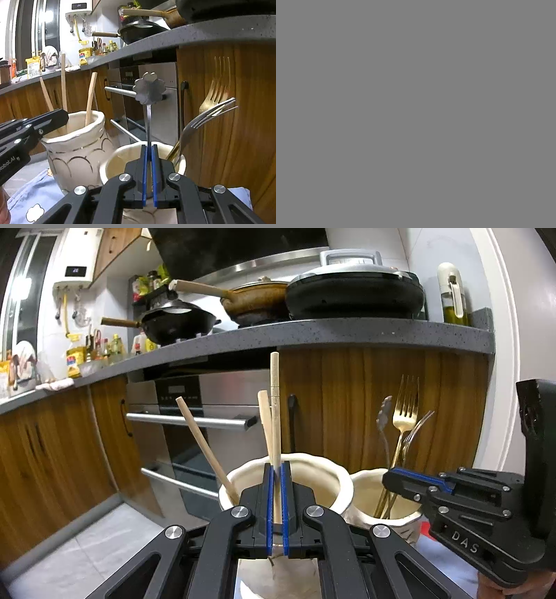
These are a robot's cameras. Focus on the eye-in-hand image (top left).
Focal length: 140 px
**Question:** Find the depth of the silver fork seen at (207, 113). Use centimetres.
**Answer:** 10.5 centimetres

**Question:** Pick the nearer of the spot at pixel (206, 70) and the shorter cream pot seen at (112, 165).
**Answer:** the shorter cream pot seen at (112, 165)

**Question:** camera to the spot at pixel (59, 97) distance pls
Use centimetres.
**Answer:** 113.9 centimetres

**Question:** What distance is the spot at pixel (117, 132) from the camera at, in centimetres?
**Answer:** 98.8 centimetres

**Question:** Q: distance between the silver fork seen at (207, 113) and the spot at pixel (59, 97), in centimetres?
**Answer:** 129.1 centimetres

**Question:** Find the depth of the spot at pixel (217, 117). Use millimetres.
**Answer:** 292 millimetres

